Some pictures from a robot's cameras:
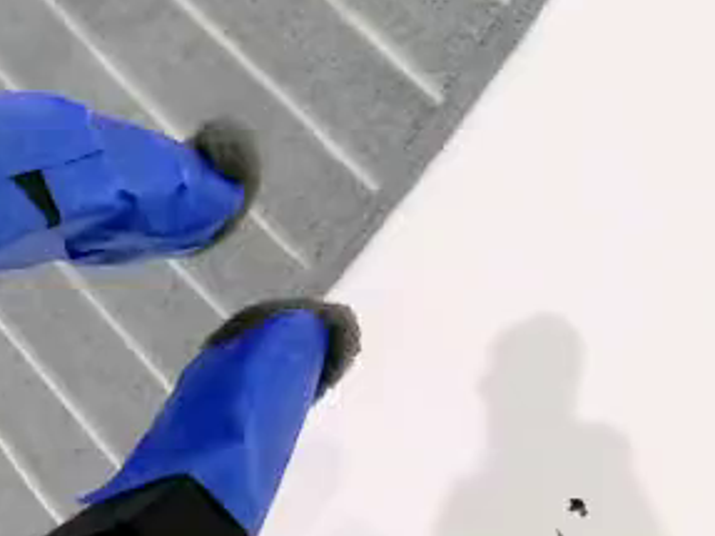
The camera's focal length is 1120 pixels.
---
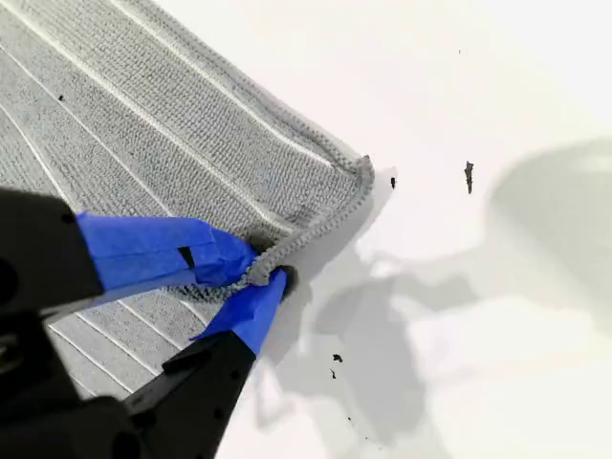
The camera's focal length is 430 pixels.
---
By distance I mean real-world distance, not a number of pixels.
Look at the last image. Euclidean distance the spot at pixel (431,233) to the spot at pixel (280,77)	74 mm
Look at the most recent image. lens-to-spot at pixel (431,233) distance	143 mm
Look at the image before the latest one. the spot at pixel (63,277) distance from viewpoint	300 mm
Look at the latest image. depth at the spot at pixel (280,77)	150 mm
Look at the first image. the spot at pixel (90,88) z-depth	293 mm
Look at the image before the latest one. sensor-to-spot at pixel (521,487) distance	237 mm
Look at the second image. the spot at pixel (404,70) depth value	129 mm
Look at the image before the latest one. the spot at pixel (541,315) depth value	232 mm
